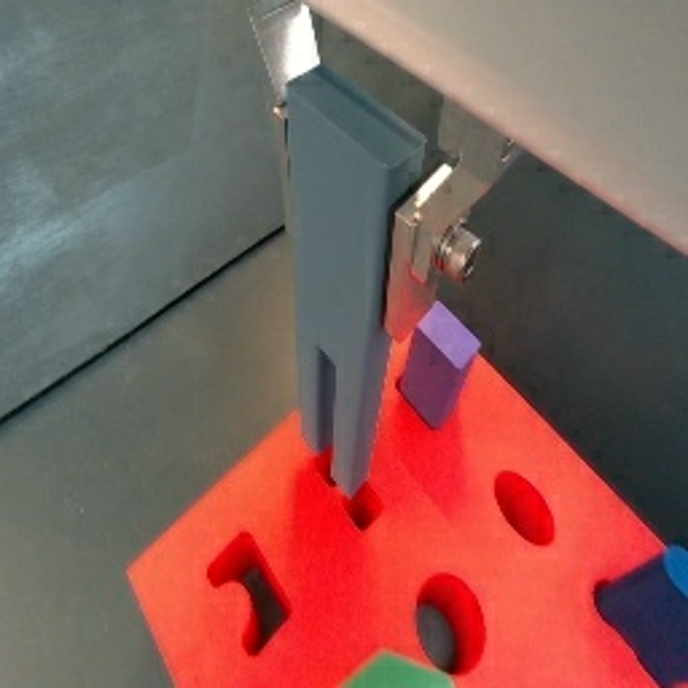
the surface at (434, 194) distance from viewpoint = 4.2 inches
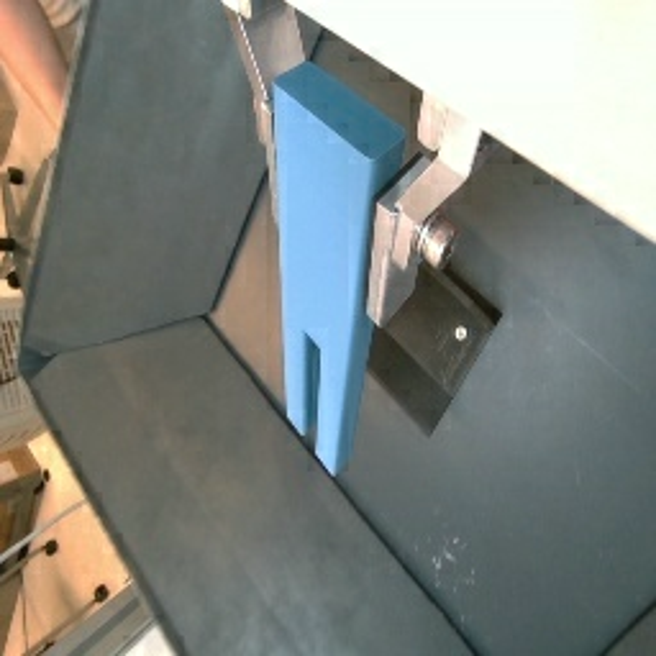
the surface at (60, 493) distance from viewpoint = 81.6 inches
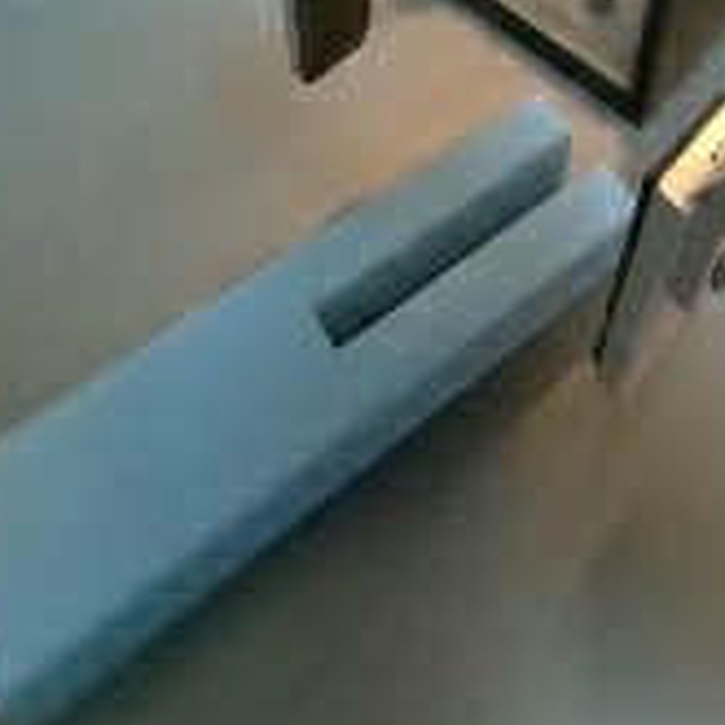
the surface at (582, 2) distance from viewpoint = 8.1 inches
